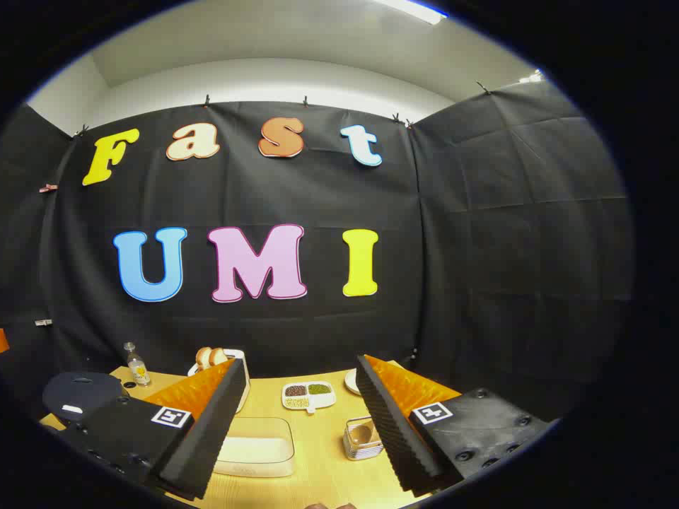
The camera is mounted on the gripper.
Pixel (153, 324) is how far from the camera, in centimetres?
60.5 cm from the camera.
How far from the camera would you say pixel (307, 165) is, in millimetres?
About 937 mm from the camera.
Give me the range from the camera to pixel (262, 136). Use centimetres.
I'd estimate 85.3 cm.
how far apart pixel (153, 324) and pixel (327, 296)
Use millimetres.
720 mm
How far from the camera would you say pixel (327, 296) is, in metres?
Maybe 0.920 m.
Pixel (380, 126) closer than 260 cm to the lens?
yes
